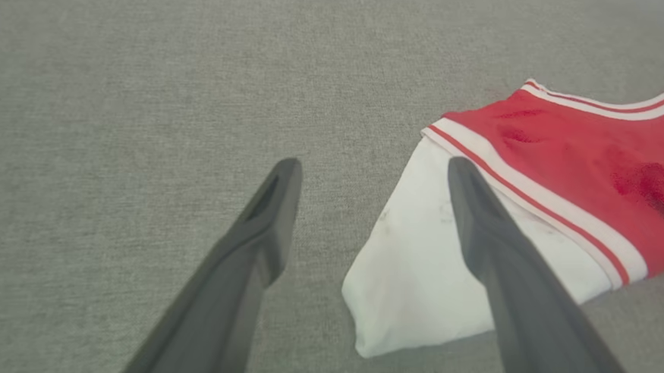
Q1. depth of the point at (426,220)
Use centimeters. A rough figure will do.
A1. Its depth is about 18 cm.

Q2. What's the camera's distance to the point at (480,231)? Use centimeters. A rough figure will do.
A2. I'd estimate 8 cm.

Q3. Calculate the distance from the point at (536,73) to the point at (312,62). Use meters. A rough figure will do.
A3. Around 0.17 m.

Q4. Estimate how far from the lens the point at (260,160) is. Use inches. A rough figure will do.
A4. 8 in or so.

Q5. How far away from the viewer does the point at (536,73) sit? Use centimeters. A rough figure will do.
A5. About 25 cm from the camera.

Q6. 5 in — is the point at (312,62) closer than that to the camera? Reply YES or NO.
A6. NO

